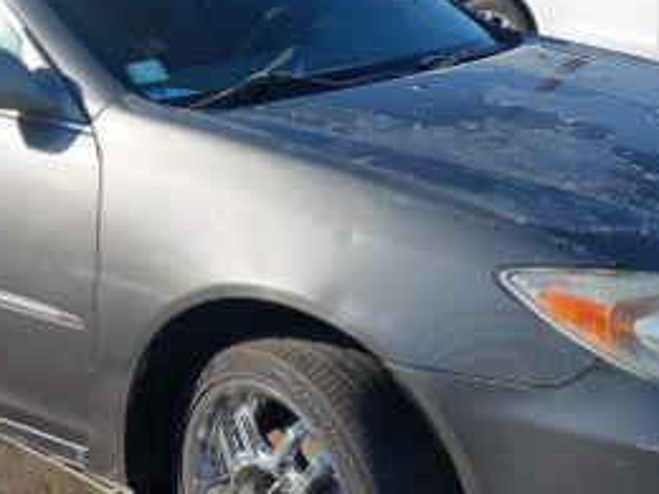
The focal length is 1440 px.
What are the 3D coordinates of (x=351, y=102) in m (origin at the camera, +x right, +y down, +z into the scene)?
(0.05, -0.33, 3.34)

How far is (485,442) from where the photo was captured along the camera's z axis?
264 cm

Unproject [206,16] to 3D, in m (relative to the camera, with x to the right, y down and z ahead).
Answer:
(-0.31, -0.59, 3.65)

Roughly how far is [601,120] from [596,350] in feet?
3.17

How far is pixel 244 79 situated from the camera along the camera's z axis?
3.45 m

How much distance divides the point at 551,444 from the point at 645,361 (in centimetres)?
22

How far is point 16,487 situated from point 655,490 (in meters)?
1.93

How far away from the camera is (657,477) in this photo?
2542mm

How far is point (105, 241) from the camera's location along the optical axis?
3098mm

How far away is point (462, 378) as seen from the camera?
2.65 metres

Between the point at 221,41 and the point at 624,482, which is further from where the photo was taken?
the point at 221,41

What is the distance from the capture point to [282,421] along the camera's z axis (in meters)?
2.99

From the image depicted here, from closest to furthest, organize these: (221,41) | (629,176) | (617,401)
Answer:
1. (617,401)
2. (629,176)
3. (221,41)

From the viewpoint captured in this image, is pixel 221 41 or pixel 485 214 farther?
pixel 221 41

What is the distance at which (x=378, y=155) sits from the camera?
296 centimetres

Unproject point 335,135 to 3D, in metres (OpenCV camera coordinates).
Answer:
(0.01, -0.24, 3.07)

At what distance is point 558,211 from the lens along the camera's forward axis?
279 centimetres

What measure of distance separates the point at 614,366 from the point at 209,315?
2.90 feet

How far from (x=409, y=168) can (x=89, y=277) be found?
0.76m

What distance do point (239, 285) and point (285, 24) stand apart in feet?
3.62

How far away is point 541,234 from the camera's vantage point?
2.71 metres

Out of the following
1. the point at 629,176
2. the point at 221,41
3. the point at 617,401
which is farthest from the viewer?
the point at 221,41

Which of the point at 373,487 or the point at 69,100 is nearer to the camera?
the point at 373,487
